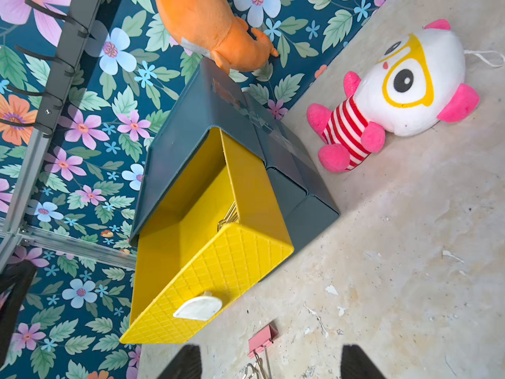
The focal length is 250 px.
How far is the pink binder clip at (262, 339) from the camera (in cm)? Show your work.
Physical size ≈ 5.5 cm
Edge pixels: (248, 351), (275, 329)
Size in pixels = √((275 − 248)² + (351 − 329)²) = 35 px
Distance from the camera = focal length × physical size ÷ size in pixels = 250 × 5.5 ÷ 35 = 39.3 cm
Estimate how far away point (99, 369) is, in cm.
73.1
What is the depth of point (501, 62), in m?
0.273
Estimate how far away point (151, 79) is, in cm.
50.2
